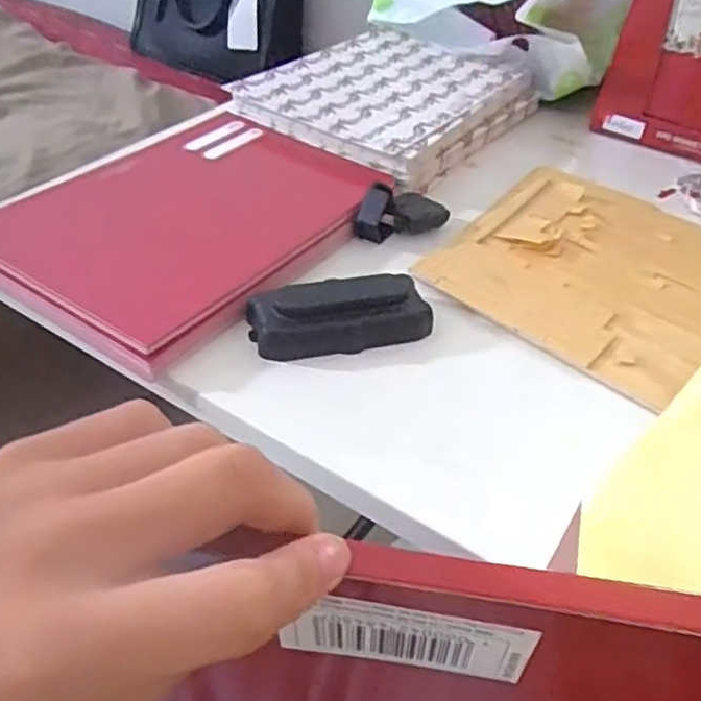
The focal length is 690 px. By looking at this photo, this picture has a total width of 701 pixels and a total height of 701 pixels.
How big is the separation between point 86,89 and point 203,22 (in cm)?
22.5

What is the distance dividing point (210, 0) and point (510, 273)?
0.77 metres

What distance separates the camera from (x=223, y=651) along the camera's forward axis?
125mm

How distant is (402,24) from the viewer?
731 mm

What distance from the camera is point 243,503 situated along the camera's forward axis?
151mm

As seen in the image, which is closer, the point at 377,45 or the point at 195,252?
the point at 195,252

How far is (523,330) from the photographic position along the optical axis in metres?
0.43

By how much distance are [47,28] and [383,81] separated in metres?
0.80

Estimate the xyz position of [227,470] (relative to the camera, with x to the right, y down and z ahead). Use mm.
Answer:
(-27, 26, 149)

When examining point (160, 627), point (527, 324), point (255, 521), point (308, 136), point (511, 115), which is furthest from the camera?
point (511, 115)

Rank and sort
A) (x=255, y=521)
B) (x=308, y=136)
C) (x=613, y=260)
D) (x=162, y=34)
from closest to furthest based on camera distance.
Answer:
(x=255, y=521) < (x=613, y=260) < (x=308, y=136) < (x=162, y=34)

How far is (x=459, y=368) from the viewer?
411 mm

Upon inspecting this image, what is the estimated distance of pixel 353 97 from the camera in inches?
24.03

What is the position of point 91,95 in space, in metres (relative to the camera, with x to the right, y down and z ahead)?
(-0.336, -0.331, 0.902)

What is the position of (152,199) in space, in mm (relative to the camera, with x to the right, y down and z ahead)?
(-149, -113, 522)

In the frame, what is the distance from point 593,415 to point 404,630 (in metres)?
0.24

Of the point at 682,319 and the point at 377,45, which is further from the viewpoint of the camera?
the point at 377,45

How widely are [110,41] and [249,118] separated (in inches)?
28.87

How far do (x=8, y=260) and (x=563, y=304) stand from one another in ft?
1.20

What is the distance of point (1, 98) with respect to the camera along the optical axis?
863mm

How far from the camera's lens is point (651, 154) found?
0.67 m

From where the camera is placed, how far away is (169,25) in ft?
3.54

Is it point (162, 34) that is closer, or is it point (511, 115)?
point (511, 115)
